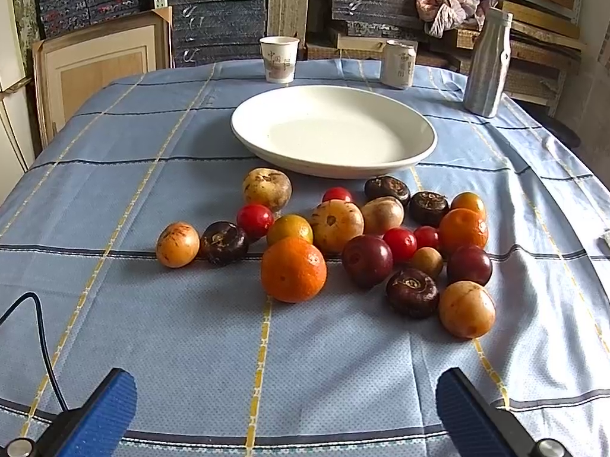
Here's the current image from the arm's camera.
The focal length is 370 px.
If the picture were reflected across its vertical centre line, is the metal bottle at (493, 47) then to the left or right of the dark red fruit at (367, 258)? left
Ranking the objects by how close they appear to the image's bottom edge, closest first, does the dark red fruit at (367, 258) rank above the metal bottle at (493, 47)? yes
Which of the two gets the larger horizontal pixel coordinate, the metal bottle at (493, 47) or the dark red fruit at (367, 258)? the metal bottle
